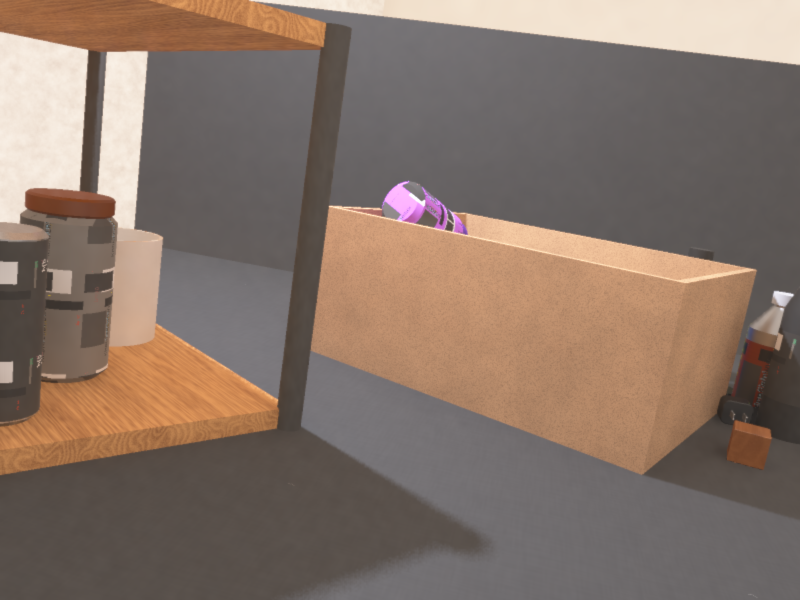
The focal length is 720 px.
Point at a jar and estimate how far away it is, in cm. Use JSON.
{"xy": [75, 280], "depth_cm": 56.6}
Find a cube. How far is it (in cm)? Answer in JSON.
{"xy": [749, 445], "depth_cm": 68.0}
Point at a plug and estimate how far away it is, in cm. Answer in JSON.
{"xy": [734, 410], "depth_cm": 80.1}
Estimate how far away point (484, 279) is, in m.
0.70
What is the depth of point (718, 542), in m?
0.52
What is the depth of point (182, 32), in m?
0.59
